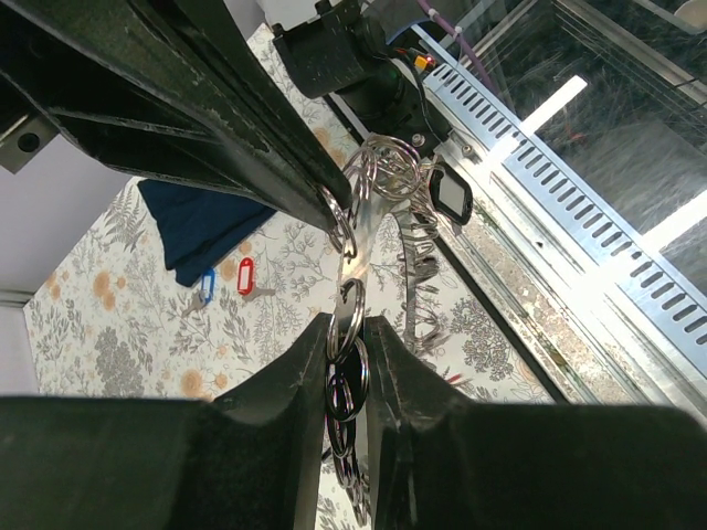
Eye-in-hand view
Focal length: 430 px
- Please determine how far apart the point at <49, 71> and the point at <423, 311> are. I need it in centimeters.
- 36 centimeters or so.
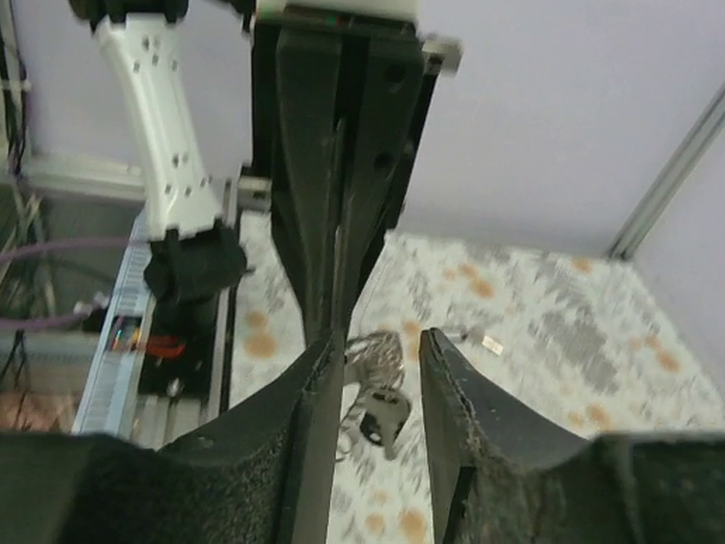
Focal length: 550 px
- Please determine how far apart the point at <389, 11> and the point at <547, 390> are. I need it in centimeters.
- 61 centimeters or so.
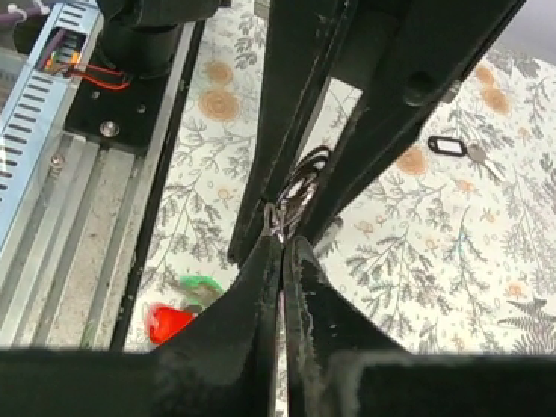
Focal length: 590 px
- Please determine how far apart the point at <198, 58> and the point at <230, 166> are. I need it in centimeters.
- 13 centimeters or so.
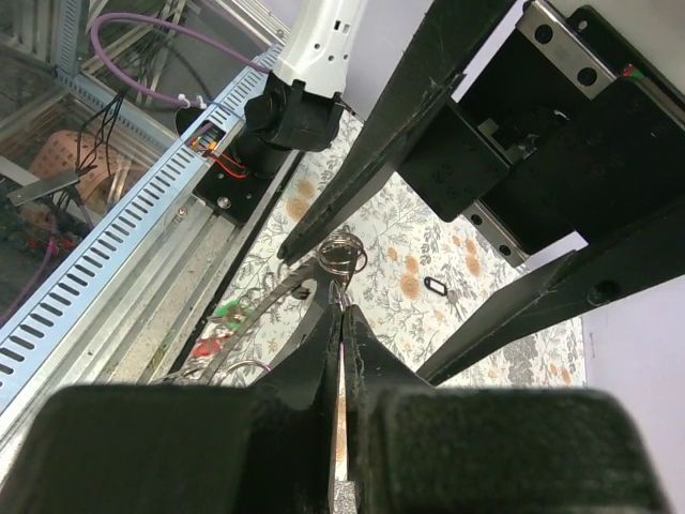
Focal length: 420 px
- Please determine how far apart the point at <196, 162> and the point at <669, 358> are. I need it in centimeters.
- 86 centimeters or so.
